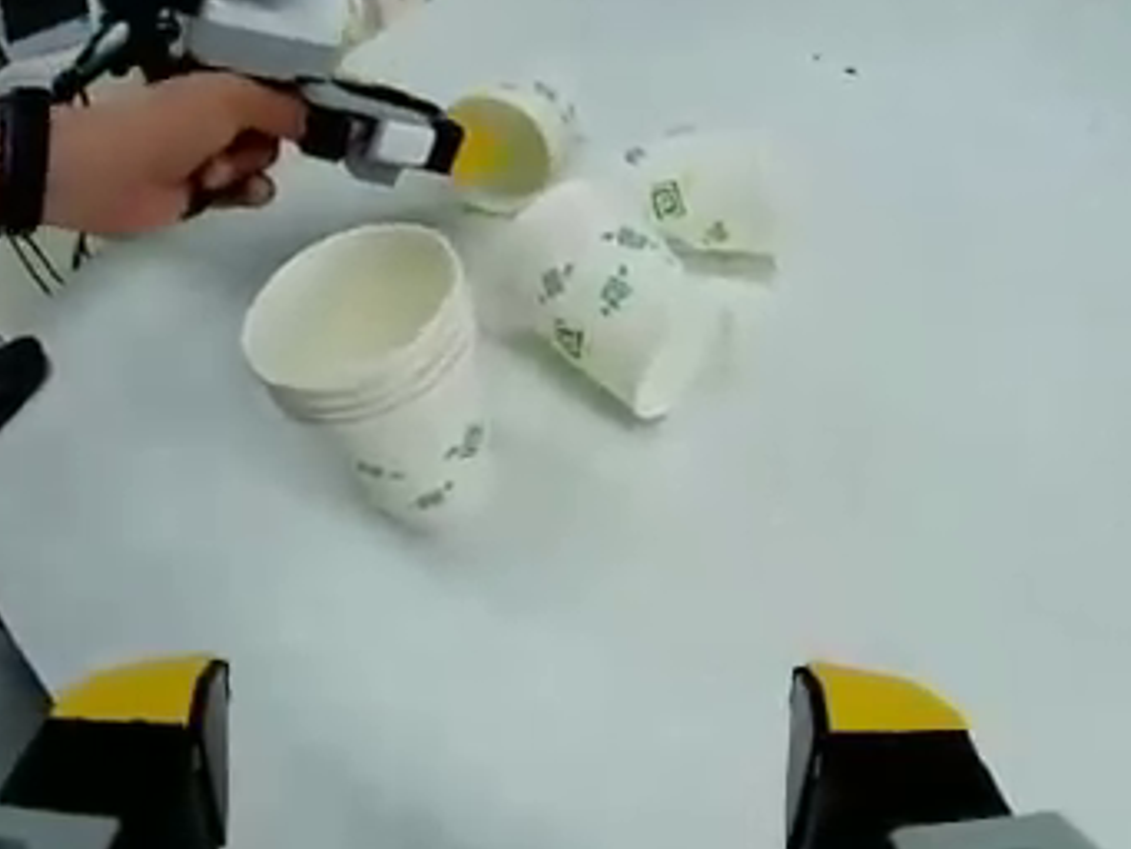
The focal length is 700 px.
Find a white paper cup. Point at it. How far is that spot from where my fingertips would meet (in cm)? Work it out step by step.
Where the fingertips would meet: pixel (561, 610), depth ≈ 12.8 cm
White paper cup: pixel (704, 187), depth ≈ 30.2 cm
Ahead = object depth - fingertip depth = 30.2 - 12.8 = 17.4 cm
Right of the fingertips ≈ 8.0 cm
Down from the fingertips ≈ -11.8 cm
Straight-line distance = √(ahead² + right² + down²) = √(17.4² + 8.0² + (-11.8)²) = 22.5 cm
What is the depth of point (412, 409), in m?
0.21
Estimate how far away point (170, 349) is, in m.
0.39
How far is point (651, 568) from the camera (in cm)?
23.3
